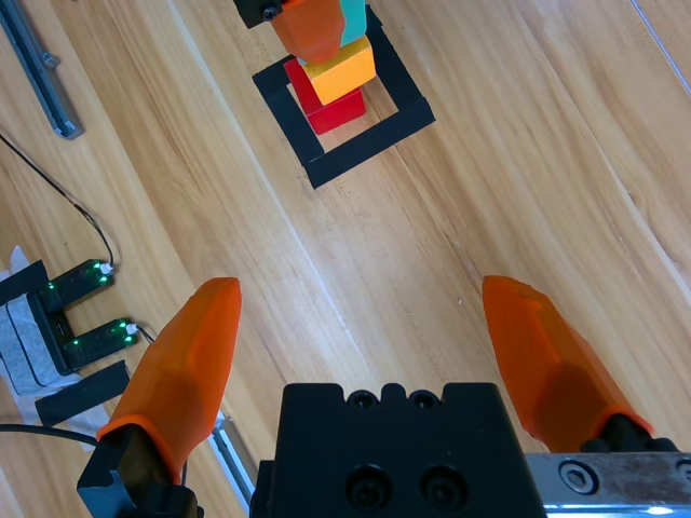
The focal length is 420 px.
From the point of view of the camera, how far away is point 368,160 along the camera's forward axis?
31.3 cm

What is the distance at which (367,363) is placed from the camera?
31.2cm

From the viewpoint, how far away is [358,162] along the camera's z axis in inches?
12.35

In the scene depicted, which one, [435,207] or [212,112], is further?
[212,112]

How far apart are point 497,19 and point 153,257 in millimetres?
313

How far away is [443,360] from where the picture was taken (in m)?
0.305

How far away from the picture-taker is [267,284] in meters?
0.322

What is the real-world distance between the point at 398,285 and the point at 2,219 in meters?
0.335

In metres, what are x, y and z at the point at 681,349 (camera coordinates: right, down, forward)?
(0.228, 0.055, 0.284)

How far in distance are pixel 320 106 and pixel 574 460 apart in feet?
0.855

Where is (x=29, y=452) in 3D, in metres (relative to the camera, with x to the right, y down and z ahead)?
(-0.263, 0.154, 0.349)

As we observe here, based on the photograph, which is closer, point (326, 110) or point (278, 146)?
point (326, 110)

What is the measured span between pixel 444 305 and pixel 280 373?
0.133 metres

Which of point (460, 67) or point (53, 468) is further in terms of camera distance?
point (53, 468)

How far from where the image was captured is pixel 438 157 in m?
0.306

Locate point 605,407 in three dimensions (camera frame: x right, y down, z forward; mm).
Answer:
(56, 30, 90)

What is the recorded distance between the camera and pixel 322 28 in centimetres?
18.6

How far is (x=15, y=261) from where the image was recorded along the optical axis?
0.351 meters

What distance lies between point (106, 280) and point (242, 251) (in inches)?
4.37

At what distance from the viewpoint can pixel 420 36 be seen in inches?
12.14

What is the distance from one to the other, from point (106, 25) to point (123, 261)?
0.636ft
